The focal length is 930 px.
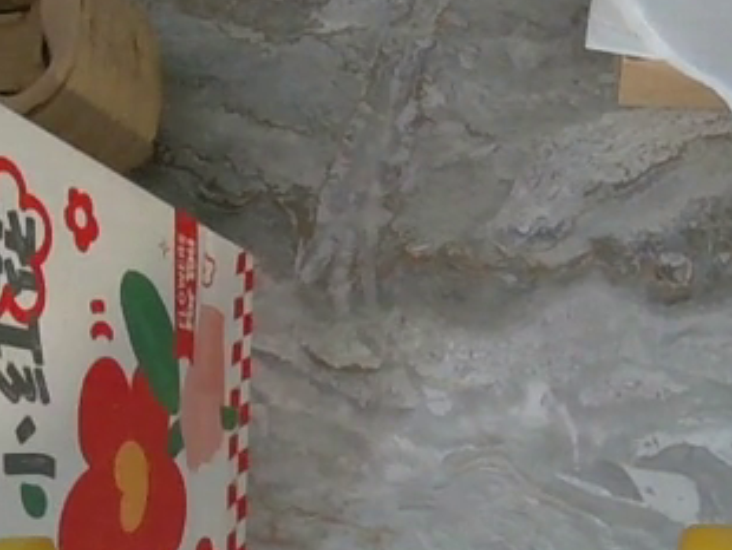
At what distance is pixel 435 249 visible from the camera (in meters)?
0.462

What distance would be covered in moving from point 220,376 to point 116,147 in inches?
4.83

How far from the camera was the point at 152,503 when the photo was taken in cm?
35.5

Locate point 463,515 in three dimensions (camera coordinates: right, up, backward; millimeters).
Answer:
(45, -111, -434)

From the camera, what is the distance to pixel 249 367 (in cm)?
47.2

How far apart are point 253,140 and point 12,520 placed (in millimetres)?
276

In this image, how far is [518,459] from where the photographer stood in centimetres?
43.3

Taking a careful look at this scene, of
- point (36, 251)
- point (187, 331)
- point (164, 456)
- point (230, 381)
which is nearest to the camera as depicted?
point (36, 251)

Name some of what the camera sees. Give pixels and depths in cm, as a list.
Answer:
- marble tabletop (499, 369): 44.3 cm
- paper bag (50, 440): 28.6 cm

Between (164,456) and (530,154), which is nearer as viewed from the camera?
(164,456)

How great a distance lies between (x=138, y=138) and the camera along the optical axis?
458mm

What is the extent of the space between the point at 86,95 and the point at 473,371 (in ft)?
0.719

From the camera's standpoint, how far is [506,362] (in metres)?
0.442

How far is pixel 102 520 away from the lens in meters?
0.316

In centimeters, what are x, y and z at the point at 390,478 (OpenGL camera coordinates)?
(1.2, -9.7, -44.5)

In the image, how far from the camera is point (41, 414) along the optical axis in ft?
0.927

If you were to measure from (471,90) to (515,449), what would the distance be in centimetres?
18.1

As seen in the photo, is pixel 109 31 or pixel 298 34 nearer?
pixel 109 31
